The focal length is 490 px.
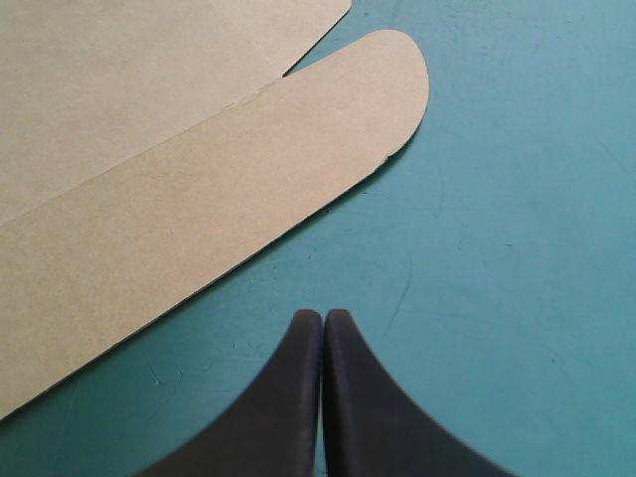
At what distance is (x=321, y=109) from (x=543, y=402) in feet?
0.68

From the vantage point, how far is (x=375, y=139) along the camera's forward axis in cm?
31.0

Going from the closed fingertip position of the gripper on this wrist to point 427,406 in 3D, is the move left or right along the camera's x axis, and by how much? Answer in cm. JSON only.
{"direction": "right", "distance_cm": 5.0}

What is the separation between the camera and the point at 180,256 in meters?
0.26

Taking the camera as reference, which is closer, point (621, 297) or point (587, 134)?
point (621, 297)

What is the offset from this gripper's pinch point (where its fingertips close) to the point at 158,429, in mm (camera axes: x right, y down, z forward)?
(-70, 61, 94)

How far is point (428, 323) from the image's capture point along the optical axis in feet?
0.82

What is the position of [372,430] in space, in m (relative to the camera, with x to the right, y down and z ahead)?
(0.008, 0.031, 0.071)

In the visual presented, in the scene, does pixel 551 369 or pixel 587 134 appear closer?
pixel 551 369

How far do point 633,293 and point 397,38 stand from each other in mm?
226

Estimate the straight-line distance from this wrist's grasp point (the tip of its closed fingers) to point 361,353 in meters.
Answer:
0.03

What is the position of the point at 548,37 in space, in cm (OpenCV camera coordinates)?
(17.4, -13.5, 37.4)

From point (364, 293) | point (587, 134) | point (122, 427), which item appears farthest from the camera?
point (587, 134)

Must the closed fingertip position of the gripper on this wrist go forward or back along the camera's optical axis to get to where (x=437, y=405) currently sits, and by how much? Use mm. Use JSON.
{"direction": "forward", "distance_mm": 107}

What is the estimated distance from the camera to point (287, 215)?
0.28 m

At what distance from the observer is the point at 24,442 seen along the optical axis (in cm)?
20.9

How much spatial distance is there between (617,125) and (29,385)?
0.37 meters

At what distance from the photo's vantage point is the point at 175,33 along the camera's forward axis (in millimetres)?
348

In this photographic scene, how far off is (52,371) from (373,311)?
0.15 meters

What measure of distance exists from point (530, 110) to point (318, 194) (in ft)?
0.53

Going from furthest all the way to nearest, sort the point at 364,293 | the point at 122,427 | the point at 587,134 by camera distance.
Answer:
the point at 587,134, the point at 364,293, the point at 122,427

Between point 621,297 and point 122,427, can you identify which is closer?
point 122,427

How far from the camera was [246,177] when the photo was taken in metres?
0.29

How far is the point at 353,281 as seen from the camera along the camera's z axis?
0.26 m

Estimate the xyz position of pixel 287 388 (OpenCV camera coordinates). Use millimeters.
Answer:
(-5, 29, 83)

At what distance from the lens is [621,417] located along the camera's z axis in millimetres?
232

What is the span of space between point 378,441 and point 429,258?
0.683 feet
